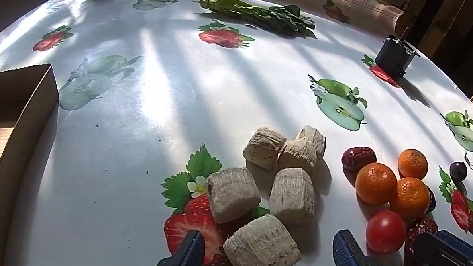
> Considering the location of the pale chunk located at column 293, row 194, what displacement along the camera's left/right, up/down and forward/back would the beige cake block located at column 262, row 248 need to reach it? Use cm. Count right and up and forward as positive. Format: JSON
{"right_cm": 1.8, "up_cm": 2.3, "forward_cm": 3.0}
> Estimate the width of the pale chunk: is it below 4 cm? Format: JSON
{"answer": true}
